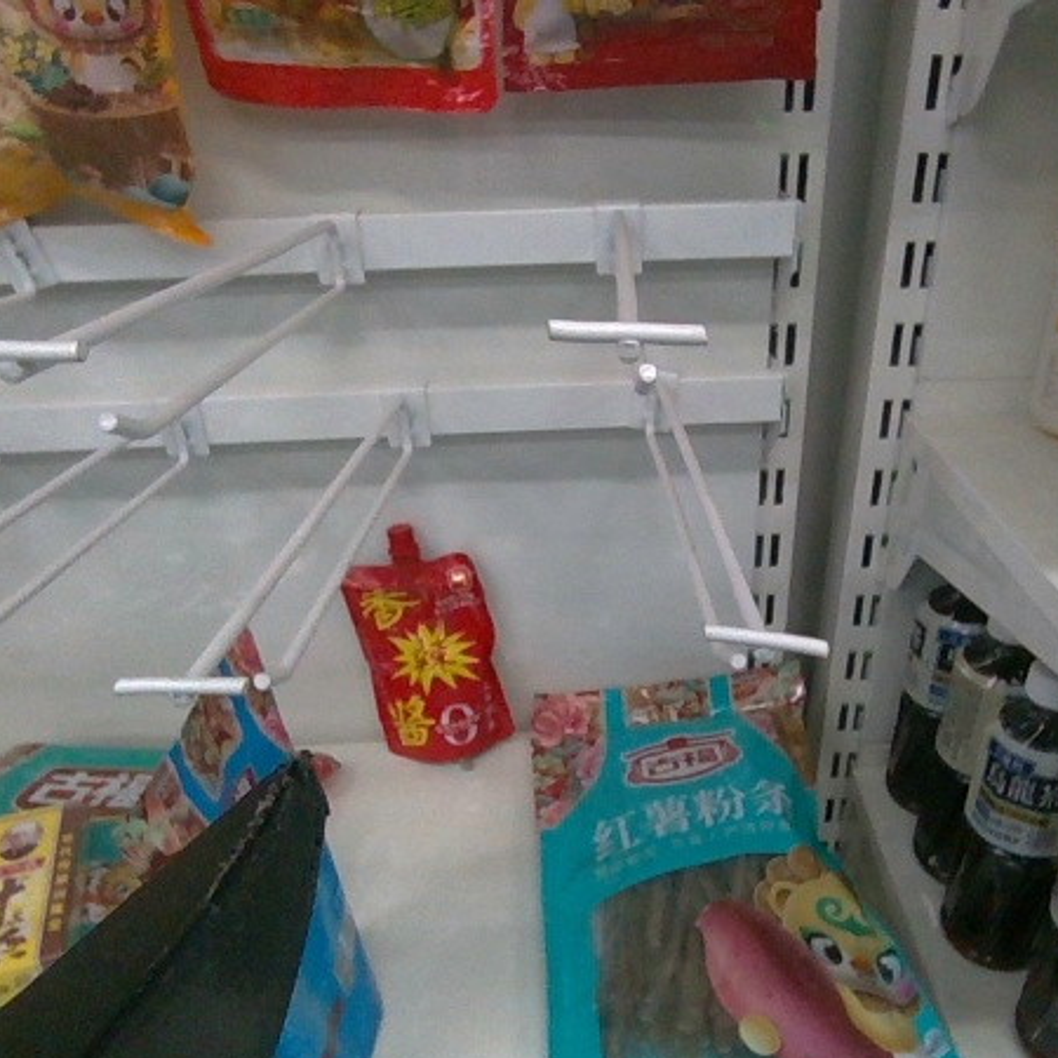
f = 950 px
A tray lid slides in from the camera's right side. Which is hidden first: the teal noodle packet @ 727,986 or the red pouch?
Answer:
the teal noodle packet
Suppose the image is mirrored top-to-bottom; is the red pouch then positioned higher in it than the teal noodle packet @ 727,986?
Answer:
no
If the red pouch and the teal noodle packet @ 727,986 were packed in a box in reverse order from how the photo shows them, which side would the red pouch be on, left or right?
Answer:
right
